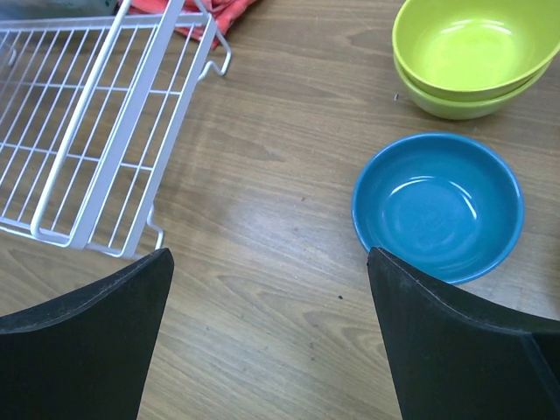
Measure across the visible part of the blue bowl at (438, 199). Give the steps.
Physical span ≈ 11.4 cm
Edge pixels: (362, 172), (519, 234)
Span in the image = √((519 - 362)² + (234 - 172)²) = 169 px
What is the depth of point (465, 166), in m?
0.267
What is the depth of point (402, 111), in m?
0.322
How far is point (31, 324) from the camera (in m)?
0.073
